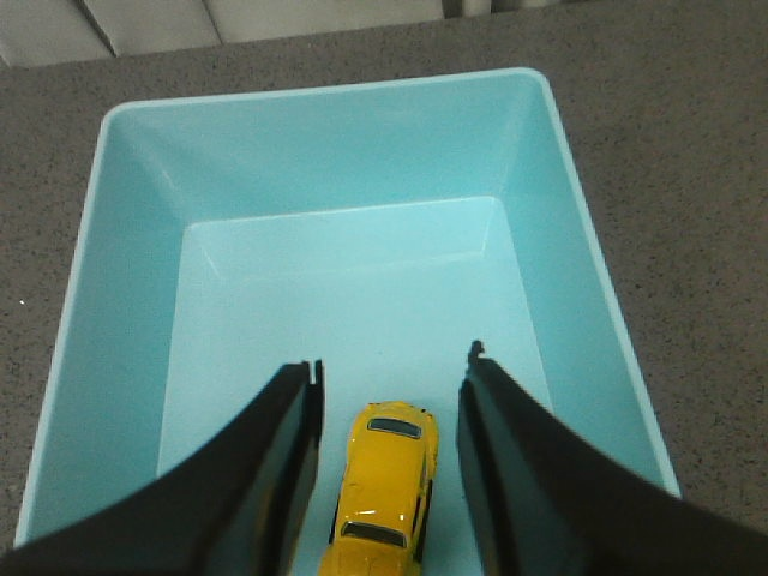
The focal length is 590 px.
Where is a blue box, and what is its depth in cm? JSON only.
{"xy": [366, 228], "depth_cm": 39.3}
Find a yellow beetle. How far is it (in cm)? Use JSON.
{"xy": [379, 521], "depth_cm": 26.6}
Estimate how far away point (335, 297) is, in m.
0.368
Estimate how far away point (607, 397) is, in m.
0.260
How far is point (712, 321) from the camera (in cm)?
35.4
